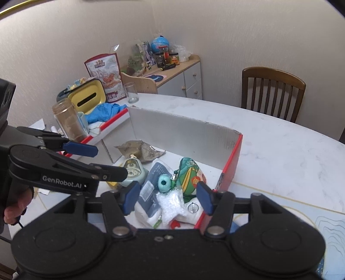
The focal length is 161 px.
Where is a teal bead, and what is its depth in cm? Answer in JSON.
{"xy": [164, 183], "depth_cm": 25.7}
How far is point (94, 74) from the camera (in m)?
0.613
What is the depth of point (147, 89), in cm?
71.1
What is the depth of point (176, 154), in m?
0.389
